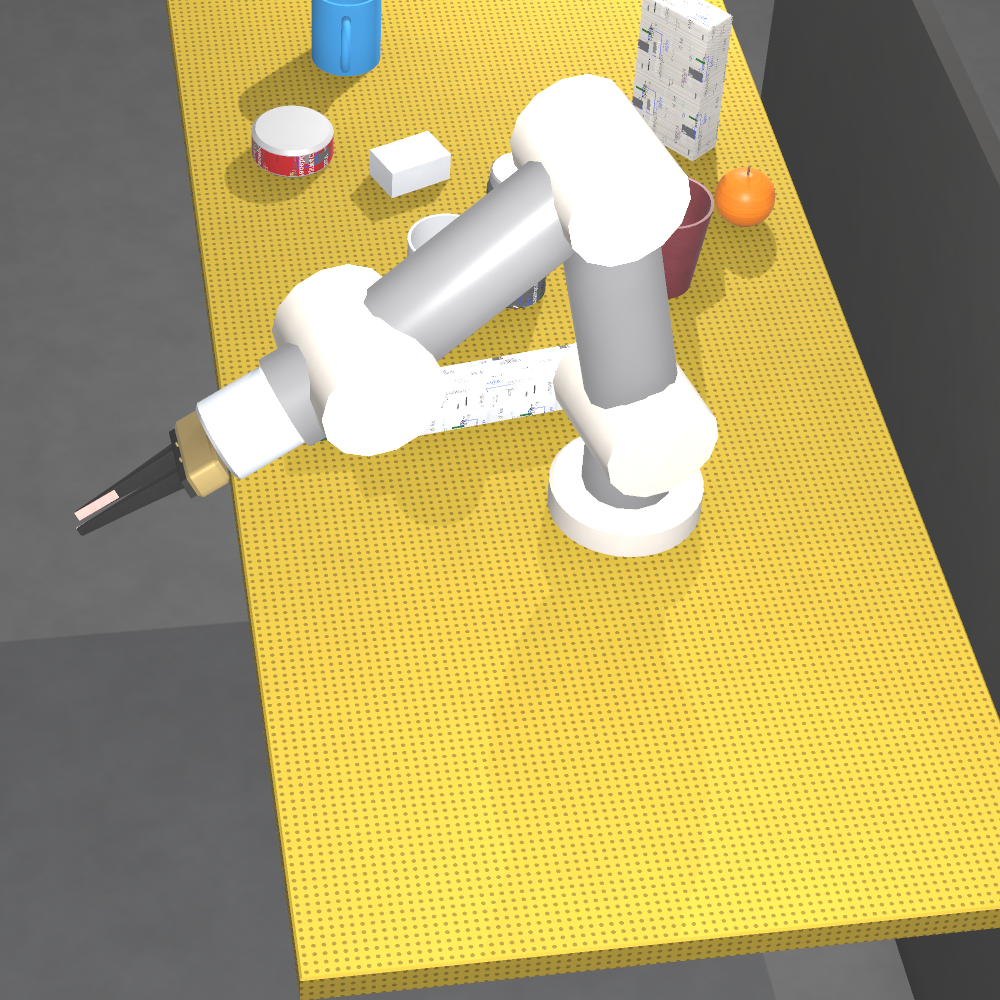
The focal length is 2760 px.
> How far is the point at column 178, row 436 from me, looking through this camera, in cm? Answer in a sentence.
Relative to the camera, the point at column 178, row 436 sits at a depth of 228 cm.
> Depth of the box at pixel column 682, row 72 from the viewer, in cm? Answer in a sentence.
From where the picture was taken, the box at pixel column 682, row 72 is about 285 cm away.
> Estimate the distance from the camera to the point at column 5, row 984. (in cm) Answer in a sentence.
The point at column 5, row 984 has a depth from the camera of 297 cm.
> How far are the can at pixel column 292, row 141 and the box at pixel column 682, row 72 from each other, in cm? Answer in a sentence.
Taking depth into account, the can at pixel column 292, row 141 and the box at pixel column 682, row 72 are 41 cm apart.
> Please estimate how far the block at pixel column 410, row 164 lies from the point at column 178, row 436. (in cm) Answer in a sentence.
distance from the block at pixel column 410, row 164 to the point at column 178, row 436 is roughly 65 cm
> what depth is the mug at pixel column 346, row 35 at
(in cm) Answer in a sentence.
The camera is separated from the mug at pixel column 346, row 35 by 292 cm.
